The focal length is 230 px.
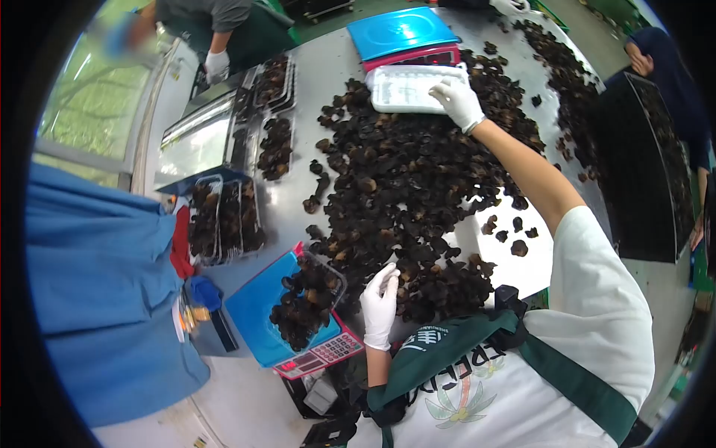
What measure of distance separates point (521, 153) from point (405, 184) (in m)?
0.280

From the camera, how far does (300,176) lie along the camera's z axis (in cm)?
60.5

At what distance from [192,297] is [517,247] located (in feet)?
3.708

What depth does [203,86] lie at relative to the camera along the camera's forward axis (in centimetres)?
100.8

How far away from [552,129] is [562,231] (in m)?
0.522

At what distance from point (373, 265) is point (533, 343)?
401 millimetres

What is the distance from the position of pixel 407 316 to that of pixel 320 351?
24.6 cm

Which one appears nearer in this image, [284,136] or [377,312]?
[377,312]

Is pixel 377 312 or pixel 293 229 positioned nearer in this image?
pixel 377 312

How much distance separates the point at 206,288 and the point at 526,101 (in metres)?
1.271

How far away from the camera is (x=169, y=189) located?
729mm

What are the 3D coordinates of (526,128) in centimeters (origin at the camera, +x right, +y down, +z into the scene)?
(41.8, -27.2, 48.3)

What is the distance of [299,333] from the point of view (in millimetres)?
461

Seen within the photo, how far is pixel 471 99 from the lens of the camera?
35.7cm

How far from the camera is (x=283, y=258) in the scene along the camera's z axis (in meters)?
0.491

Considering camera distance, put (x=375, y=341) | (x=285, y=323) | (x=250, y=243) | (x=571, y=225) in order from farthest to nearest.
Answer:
(x=250, y=243) > (x=285, y=323) > (x=375, y=341) > (x=571, y=225)

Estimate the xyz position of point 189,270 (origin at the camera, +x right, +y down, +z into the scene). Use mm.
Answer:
(-714, 165, 659)

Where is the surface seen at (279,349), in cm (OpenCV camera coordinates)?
(-24.5, 31.4, 49.6)

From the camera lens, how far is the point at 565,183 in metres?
0.243

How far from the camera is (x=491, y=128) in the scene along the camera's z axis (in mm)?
344

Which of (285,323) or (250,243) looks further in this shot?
(250,243)

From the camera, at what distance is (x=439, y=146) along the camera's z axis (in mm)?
513

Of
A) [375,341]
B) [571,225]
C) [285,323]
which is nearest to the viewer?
[571,225]
